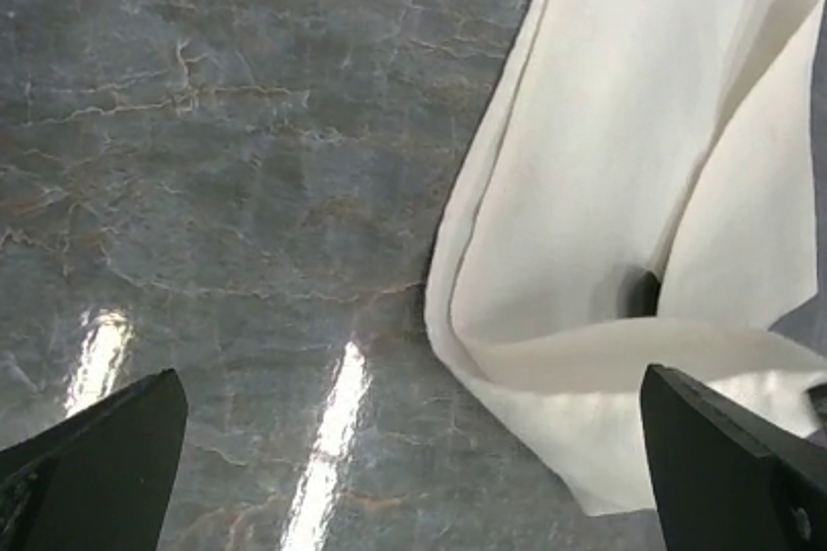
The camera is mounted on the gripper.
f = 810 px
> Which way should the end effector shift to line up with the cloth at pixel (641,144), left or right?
right
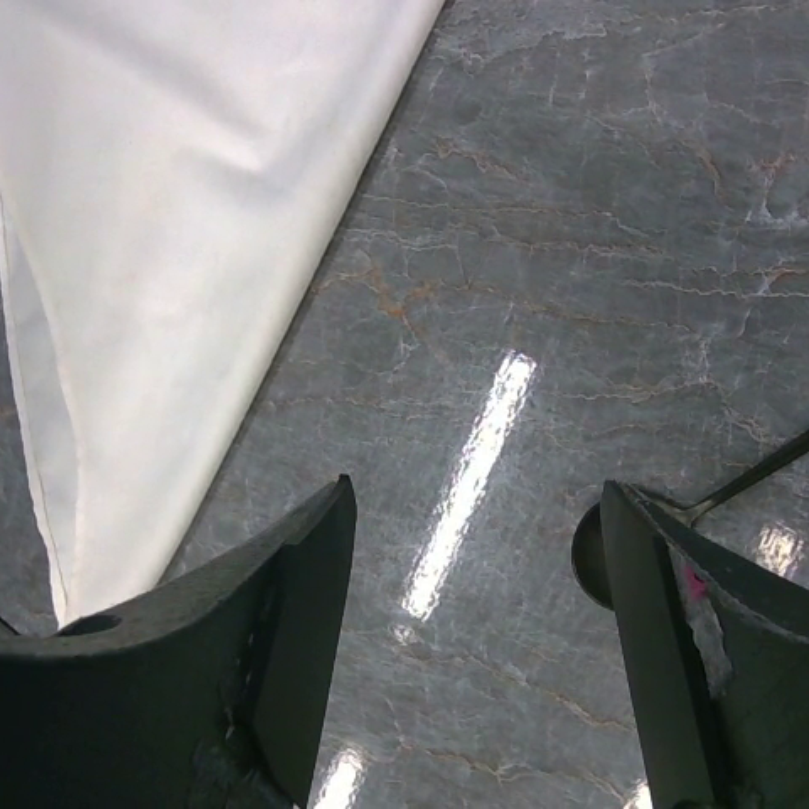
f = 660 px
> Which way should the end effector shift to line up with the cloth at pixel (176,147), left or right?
left
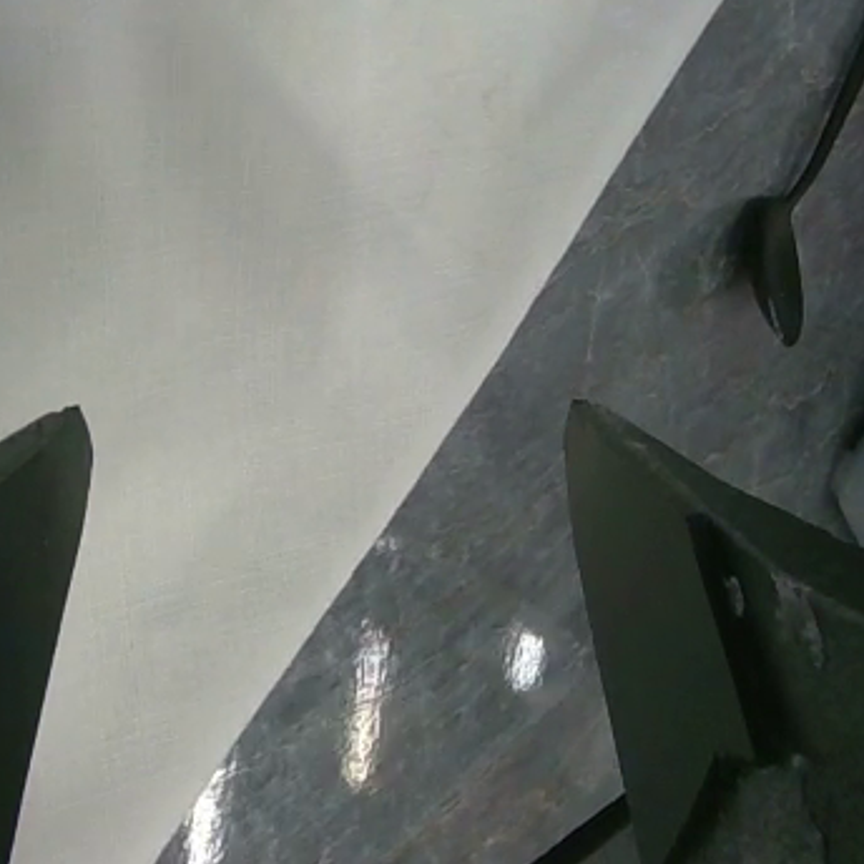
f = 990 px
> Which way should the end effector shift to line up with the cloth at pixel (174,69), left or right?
left
